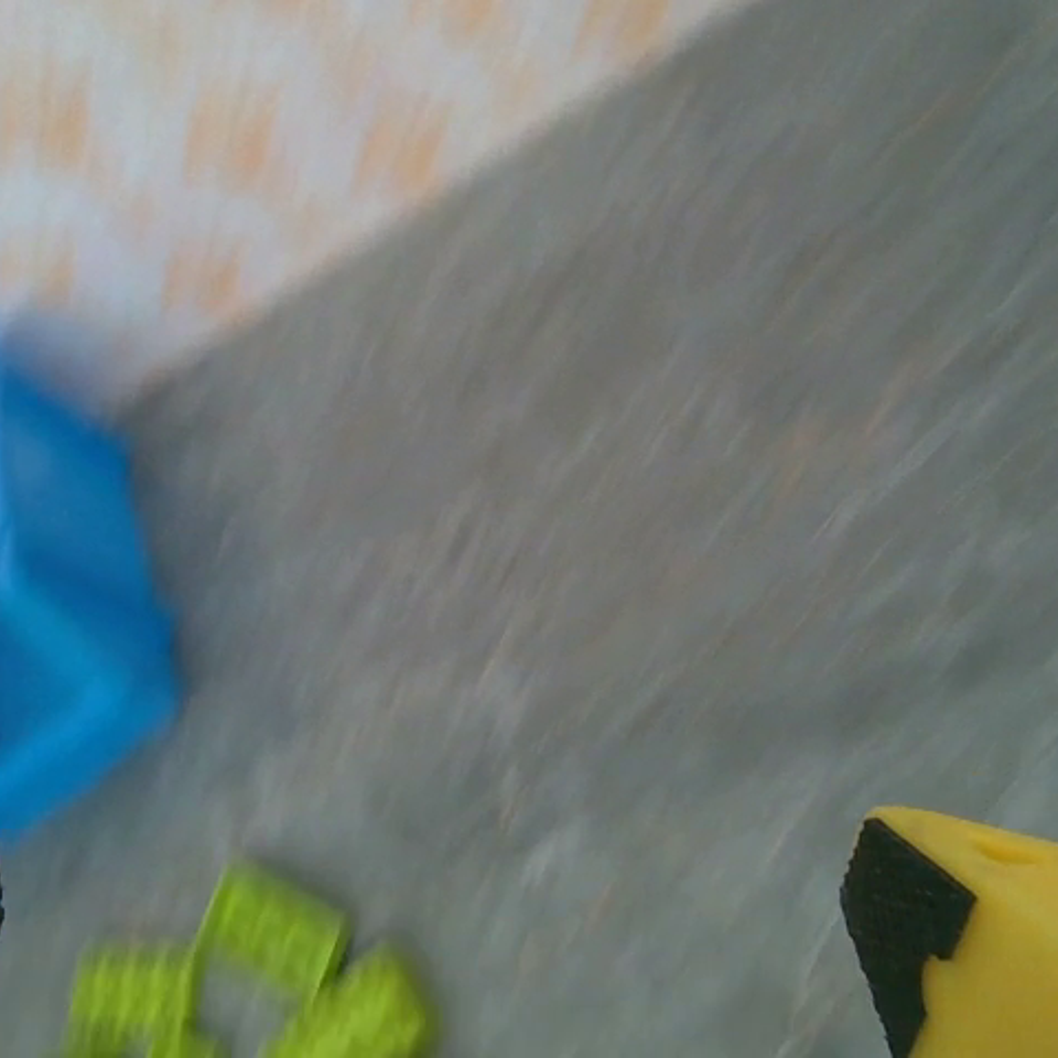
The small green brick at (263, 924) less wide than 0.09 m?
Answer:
Yep.
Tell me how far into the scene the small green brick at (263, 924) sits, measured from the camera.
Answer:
0.345 m.
